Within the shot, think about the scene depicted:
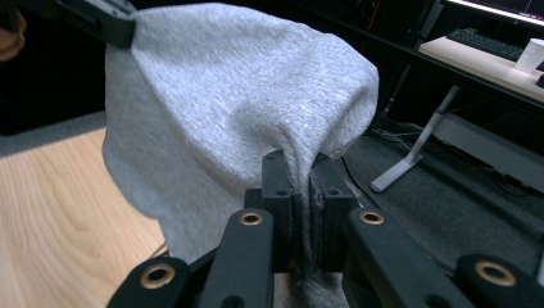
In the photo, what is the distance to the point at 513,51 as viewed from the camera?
106.5 centimetres

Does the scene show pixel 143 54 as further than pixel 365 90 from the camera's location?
Yes

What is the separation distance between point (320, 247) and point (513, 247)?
1739mm

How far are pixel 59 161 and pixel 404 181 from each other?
5.104ft

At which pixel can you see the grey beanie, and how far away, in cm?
[225,104], 16.7 cm

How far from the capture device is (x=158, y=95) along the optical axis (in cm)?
17.8

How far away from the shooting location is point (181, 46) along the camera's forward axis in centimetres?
17.9

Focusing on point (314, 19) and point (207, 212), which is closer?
point (207, 212)

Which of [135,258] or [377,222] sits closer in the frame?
[377,222]

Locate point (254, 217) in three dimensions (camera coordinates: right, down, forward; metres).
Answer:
(-0.004, 0.017, 0.074)

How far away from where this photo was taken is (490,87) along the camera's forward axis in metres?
0.860

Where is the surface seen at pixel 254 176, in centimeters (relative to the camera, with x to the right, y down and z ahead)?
(-0.7, 1.0, 12.8)

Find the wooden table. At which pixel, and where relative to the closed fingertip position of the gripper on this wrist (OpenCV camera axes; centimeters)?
(57, 212), offset (-32.5, 7.7, 29.6)

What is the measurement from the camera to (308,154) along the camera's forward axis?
0.326ft

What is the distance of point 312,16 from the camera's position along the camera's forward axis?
1.153m

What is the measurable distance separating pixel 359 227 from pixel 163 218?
16.6 cm

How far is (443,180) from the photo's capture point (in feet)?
5.282

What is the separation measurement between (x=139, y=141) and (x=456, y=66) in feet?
3.552

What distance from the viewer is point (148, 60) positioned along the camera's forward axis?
17.7cm
